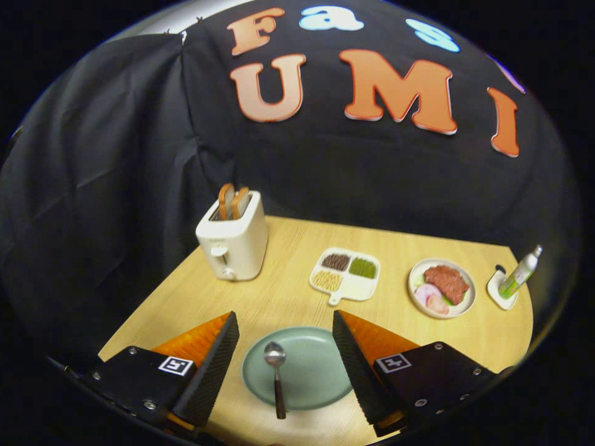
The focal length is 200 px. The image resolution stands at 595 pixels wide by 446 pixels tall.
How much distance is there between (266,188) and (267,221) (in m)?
0.17

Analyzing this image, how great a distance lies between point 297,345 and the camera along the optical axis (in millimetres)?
327

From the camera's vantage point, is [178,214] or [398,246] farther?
[178,214]

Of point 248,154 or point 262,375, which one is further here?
point 248,154

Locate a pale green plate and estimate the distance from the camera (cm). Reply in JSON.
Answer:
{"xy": [318, 378], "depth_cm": 25.7}

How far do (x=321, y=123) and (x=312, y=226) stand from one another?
42.4 cm

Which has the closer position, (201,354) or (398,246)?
(201,354)

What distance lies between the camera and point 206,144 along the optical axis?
0.77 metres

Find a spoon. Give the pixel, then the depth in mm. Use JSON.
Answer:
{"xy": [276, 376], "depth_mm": 258}

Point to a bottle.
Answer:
[513, 282]

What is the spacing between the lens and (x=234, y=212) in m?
0.46

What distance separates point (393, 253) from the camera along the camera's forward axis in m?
0.58

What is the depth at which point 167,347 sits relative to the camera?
0.07 m

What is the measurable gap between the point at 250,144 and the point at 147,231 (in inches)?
24.70

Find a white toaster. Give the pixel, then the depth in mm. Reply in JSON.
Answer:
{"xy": [232, 238], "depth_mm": 412}

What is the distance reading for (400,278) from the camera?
1.572ft

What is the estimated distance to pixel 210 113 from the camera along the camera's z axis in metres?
0.69

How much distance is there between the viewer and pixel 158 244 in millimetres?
794

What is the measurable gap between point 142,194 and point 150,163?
0.15m

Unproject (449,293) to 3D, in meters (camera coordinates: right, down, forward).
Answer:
(0.381, 0.193, 0.371)

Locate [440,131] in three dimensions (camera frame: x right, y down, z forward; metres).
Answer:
(0.455, -0.336, 0.453)
